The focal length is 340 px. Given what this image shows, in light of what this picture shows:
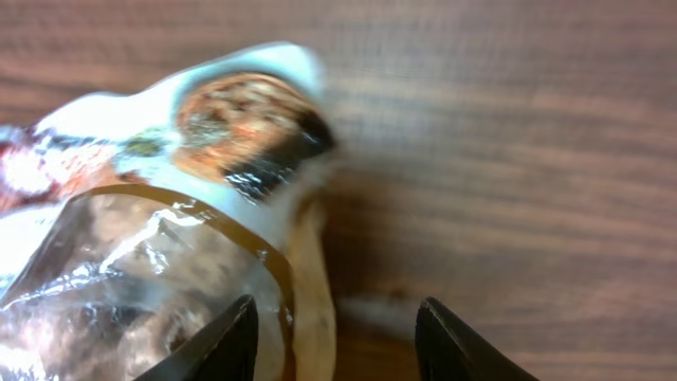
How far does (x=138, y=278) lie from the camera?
10.4 cm

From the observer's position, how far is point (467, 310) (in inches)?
4.68

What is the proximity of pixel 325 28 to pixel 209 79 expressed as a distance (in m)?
0.04

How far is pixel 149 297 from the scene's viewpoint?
0.10m

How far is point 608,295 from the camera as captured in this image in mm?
117

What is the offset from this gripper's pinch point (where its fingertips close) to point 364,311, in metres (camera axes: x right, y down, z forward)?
(0.010, 0.008, 0.026)

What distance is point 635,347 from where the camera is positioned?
0.384ft

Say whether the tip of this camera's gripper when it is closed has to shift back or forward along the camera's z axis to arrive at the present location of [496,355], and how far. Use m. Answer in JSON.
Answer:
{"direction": "back", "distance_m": 0.033}

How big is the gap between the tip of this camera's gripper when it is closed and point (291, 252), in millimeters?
27

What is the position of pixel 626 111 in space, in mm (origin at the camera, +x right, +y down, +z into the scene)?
(98, -26, 114)

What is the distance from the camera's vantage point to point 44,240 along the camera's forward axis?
11.1 cm

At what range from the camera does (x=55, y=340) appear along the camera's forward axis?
10.2cm

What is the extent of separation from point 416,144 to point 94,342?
0.12 m

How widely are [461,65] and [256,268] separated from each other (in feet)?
0.31

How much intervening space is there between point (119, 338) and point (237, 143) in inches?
2.73

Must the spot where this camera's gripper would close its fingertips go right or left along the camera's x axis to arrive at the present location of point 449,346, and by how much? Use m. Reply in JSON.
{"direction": "right", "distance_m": 0.023}

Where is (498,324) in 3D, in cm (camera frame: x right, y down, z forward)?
(5.7, 4.7, 11.9)

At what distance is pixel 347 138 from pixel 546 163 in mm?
68

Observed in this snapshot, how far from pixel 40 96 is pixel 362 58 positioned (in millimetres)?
116

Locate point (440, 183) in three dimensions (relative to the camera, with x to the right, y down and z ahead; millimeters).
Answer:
(36, -2, 117)

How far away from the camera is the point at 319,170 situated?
0.12 meters

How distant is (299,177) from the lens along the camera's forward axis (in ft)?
0.39
